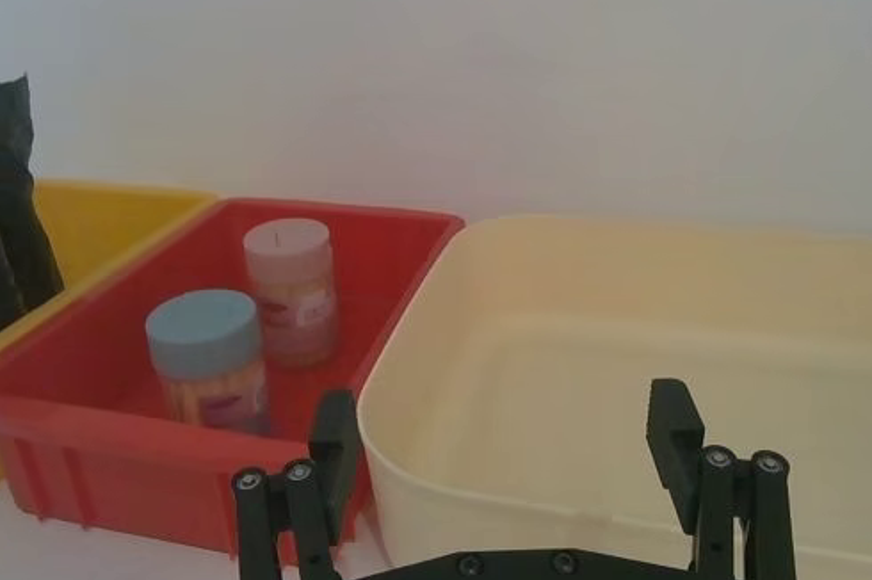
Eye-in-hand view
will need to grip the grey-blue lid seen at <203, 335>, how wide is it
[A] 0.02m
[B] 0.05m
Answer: B
